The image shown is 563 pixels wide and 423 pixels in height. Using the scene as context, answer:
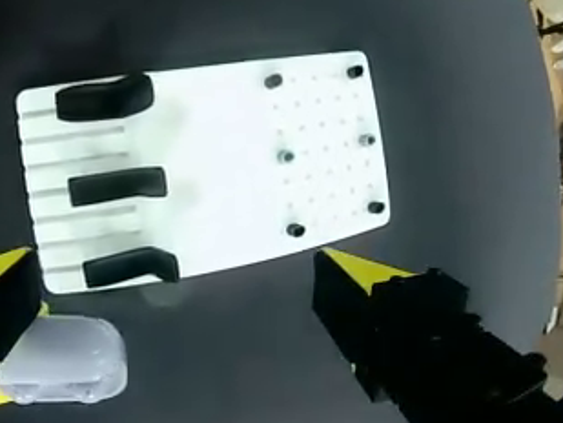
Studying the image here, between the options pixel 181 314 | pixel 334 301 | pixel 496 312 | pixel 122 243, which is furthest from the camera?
pixel 496 312

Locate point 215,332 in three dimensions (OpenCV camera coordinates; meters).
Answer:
(-0.050, 0.104, 0.313)

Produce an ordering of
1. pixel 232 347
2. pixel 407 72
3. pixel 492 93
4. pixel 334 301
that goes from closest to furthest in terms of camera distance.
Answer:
1. pixel 334 301
2. pixel 232 347
3. pixel 407 72
4. pixel 492 93

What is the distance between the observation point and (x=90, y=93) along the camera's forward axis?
0.728ft

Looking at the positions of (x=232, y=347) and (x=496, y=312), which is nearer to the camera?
(x=232, y=347)

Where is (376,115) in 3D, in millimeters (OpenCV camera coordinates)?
(88, -82, 336)

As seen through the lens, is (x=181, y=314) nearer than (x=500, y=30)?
Yes

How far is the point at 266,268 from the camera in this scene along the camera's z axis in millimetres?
321

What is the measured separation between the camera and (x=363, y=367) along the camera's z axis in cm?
8.3

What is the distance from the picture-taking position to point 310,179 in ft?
1.037

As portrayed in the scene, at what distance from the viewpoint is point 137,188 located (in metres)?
0.245

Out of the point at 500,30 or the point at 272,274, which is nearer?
the point at 272,274

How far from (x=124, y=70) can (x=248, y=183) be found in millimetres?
129

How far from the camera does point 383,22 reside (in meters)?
0.341

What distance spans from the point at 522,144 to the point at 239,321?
0.417m

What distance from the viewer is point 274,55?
0.301 meters

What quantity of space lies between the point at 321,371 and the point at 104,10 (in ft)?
1.241

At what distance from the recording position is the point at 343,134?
1.062 ft

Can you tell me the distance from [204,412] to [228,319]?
0.332 feet

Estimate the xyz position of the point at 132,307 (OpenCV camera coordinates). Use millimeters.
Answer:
(-112, 80, 283)

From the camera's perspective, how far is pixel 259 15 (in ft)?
0.959

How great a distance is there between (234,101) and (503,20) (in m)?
0.413

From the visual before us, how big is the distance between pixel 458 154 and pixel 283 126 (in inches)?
8.55
